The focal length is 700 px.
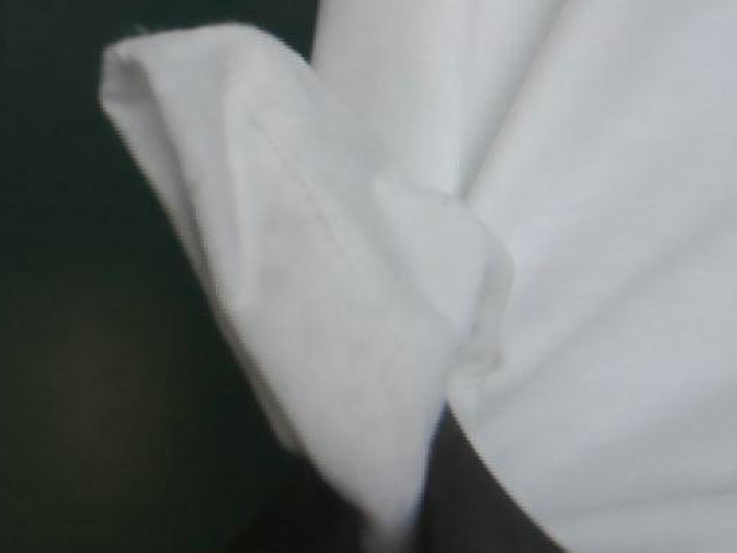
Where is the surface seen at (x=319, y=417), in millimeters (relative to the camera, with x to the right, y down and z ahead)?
(-6, 19, 94)

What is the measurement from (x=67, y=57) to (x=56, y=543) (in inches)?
6.07

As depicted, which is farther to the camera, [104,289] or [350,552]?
[104,289]

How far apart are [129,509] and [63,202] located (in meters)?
0.100

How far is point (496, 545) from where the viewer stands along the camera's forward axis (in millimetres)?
75

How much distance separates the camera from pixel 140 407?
0.230 meters

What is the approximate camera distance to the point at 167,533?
9.11 inches

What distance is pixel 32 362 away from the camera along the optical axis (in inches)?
9.02

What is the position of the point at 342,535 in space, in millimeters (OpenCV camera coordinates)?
(-3, 28, 77)

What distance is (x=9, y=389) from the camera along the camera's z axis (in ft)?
0.751

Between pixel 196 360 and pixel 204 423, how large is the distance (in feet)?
0.067

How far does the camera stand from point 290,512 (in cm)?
8.2

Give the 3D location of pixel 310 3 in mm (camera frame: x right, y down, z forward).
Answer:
(-18, -87, 224)

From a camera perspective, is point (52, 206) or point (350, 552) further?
point (52, 206)

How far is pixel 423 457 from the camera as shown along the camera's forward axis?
0.094 m

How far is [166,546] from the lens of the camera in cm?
23.1

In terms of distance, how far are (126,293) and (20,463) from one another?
6.3 cm

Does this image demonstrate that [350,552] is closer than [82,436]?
Yes

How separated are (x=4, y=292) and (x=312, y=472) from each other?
17.5 cm

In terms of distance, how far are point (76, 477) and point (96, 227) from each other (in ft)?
0.262

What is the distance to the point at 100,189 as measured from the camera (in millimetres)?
227
